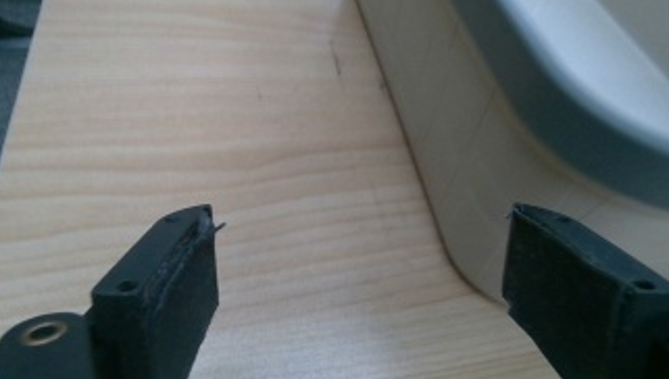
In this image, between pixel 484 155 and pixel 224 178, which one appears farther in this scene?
pixel 224 178

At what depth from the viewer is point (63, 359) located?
0.056 meters

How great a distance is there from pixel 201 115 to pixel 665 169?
0.171 meters

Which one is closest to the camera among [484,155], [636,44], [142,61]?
[484,155]

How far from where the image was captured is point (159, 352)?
0.069 m

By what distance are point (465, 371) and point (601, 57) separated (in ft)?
0.743

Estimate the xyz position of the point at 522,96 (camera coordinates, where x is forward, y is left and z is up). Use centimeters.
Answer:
(11.0, -4.4, 2.2)

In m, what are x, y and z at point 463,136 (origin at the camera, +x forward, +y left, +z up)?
(0.154, -0.043, 0.018)

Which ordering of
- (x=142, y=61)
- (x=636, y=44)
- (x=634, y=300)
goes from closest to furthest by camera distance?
1. (x=634, y=300)
2. (x=142, y=61)
3. (x=636, y=44)

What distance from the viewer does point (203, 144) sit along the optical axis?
19.4 cm

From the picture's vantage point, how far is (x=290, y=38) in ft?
0.822

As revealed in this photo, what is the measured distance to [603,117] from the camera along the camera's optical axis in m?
0.096

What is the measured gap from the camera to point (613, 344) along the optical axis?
7.2 cm

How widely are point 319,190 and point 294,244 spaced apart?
29 millimetres

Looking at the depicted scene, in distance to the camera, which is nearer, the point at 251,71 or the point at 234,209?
the point at 234,209

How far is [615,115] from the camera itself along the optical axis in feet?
0.316

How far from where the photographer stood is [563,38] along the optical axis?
29.0 centimetres

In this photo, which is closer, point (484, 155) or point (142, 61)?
point (484, 155)

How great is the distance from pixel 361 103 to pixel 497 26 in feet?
0.359

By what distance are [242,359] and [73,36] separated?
0.613 feet

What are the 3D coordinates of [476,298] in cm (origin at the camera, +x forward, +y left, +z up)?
(16.7, -5.2, -4.0)

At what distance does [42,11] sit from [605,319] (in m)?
0.279

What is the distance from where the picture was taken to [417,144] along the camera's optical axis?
196 millimetres
